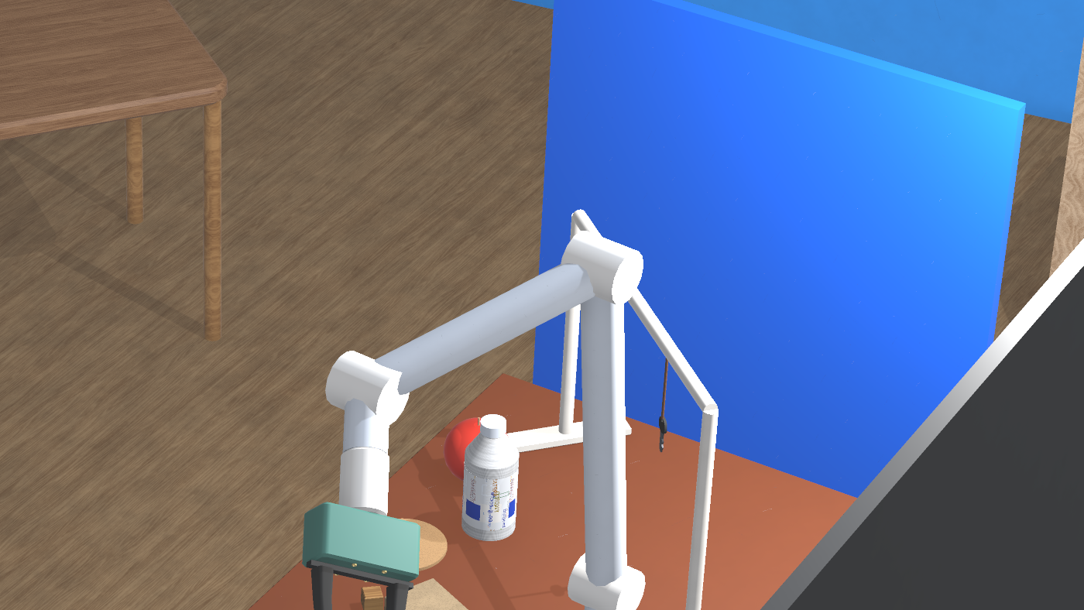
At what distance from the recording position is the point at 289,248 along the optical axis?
6006 millimetres

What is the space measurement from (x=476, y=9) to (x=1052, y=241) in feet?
4.060

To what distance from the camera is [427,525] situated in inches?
166.75

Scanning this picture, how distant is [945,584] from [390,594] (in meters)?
0.544

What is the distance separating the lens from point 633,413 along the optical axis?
458.3 centimetres

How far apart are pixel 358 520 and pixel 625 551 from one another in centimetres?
43.6

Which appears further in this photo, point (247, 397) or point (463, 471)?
point (247, 397)

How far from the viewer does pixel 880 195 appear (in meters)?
4.241

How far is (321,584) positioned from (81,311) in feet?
7.861

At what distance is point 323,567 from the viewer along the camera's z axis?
3497 mm

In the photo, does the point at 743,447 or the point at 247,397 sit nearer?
the point at 743,447

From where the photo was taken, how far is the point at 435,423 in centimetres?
559.6

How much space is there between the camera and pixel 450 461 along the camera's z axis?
4.290 metres

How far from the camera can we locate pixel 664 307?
4.479 meters

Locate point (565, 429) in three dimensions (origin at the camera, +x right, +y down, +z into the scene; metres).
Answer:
(0.029, 0.150, 4.389)

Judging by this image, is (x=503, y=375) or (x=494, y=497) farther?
(x=503, y=375)

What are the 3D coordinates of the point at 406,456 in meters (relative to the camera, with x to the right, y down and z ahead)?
(-0.205, 0.230, 5.517)
